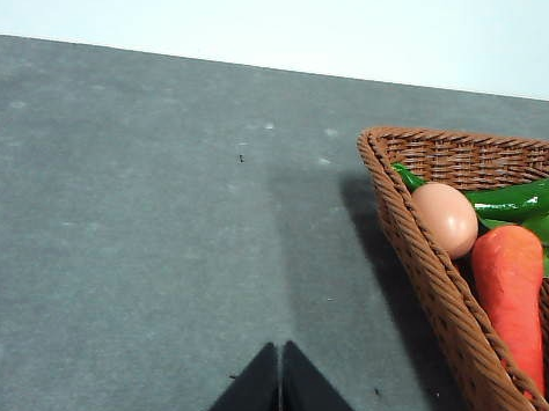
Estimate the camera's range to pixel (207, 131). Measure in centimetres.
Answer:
53.3 centimetres
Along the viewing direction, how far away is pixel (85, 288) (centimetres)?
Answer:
31.2 centimetres
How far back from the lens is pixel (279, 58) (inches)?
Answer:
29.1 inches
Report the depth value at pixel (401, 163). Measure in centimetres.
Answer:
42.5 centimetres
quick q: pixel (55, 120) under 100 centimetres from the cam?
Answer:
Yes
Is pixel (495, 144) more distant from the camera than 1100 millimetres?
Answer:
No
